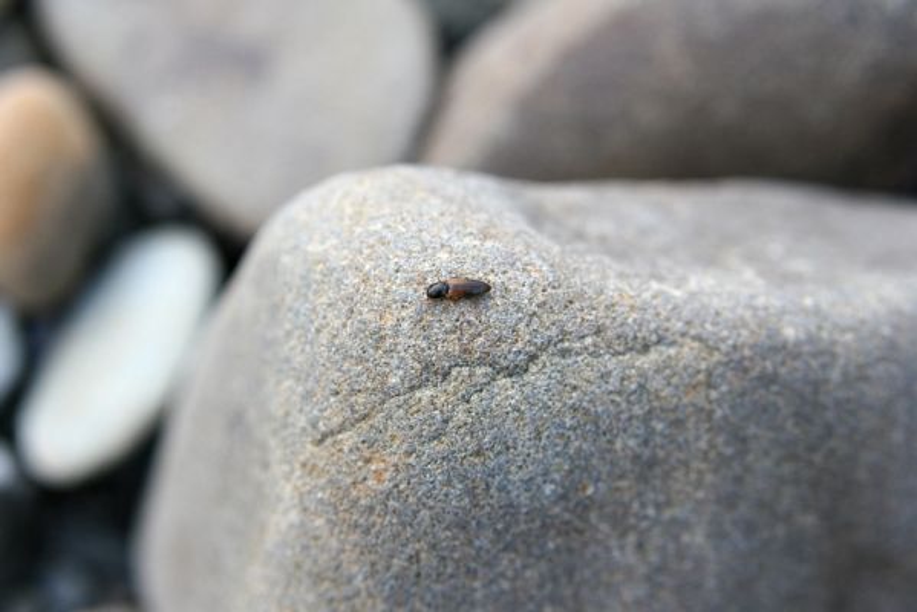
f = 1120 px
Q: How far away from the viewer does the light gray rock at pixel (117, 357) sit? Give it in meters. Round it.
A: The depth is 0.13 meters.
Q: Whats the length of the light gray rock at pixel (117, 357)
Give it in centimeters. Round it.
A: 3 centimeters.
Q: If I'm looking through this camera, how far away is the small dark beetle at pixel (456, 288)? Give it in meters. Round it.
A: 0.08 meters, roughly.
